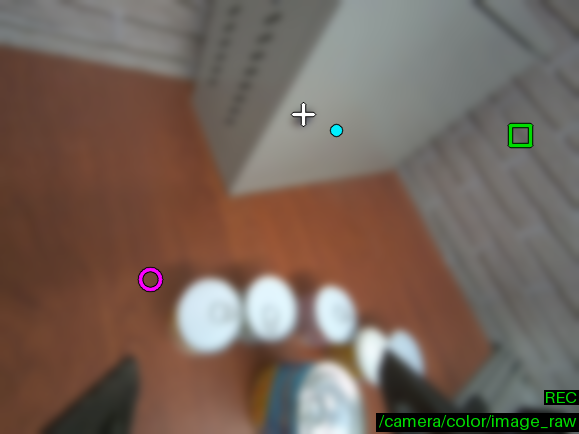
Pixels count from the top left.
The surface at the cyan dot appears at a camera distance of 15.6 in.
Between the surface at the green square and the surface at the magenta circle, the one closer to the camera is the surface at the magenta circle.
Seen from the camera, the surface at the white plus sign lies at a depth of 12.3 in.
